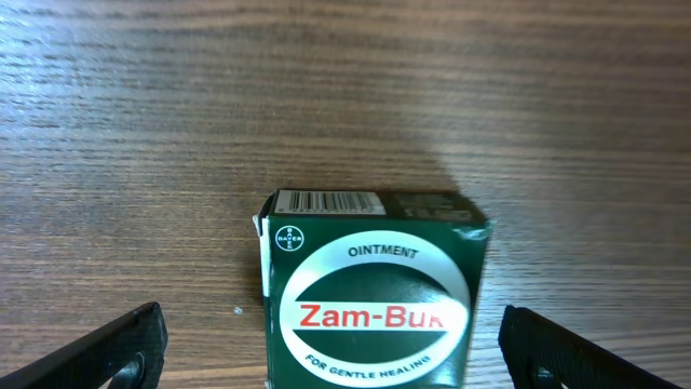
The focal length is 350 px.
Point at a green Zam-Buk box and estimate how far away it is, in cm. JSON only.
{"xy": [373, 254], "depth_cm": 9.6}
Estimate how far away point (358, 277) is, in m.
0.097
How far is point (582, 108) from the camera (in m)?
0.117
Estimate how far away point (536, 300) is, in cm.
13.9
